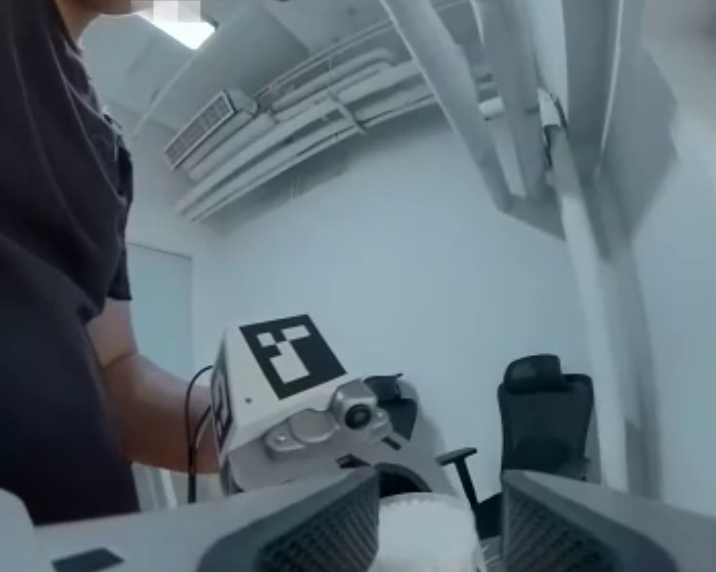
camera depth of the spot at <600, 201> ... 1.11 meters.
camera depth of the spot at <352, 425> ... 0.17 meters.
camera depth of the spot at <385, 35> ... 1.68 meters.
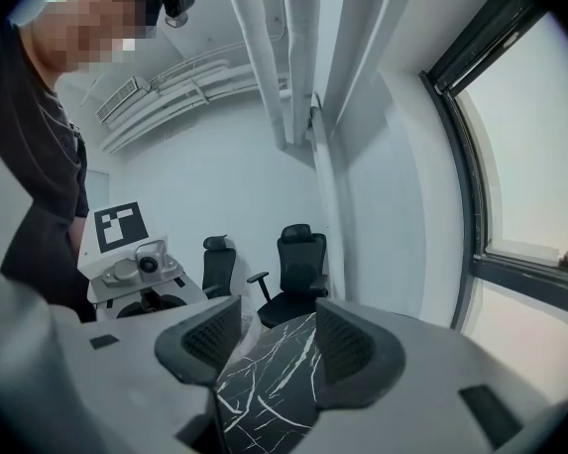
camera depth of the spot at <234, 196> ... 1.55 meters.
camera depth of the spot at <310, 297> ... 1.25 meters.
camera depth of the spot at <297, 212> ... 1.51 meters.
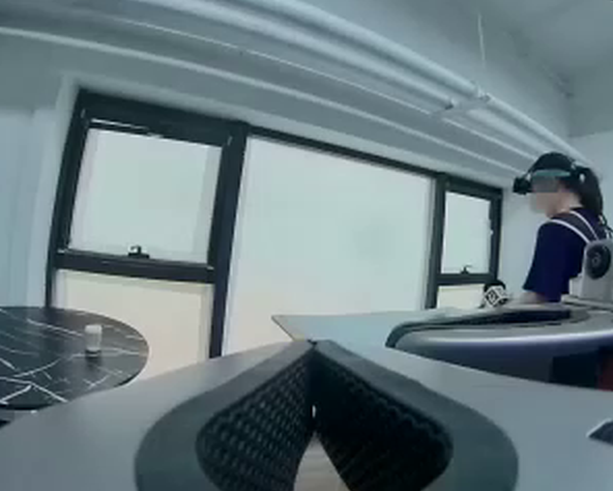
camera depth of the spot at <479, 280> ... 2.67 meters.
camera depth of the spot at <522, 50> ... 2.35 meters.
camera depth of the spot at <377, 212> ... 2.19 meters.
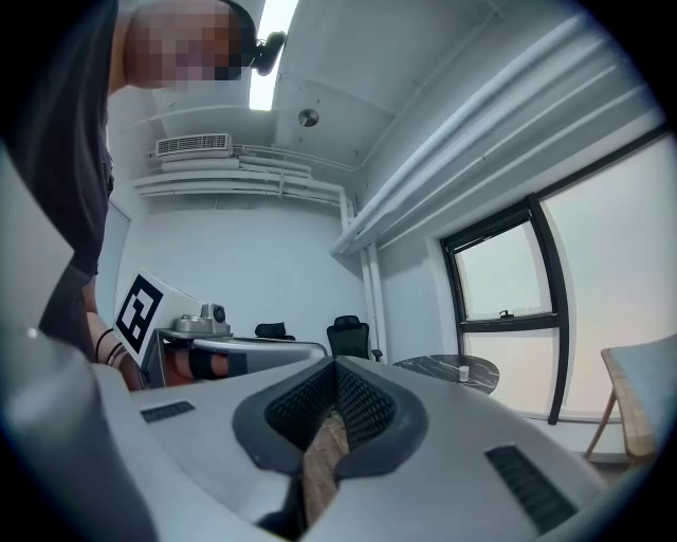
camera depth of the spot at <372, 254> ... 1.83 meters.
camera depth of the spot at <362, 180> ... 2.08 meters.
camera depth of the spot at <221, 266> ... 1.61 meters.
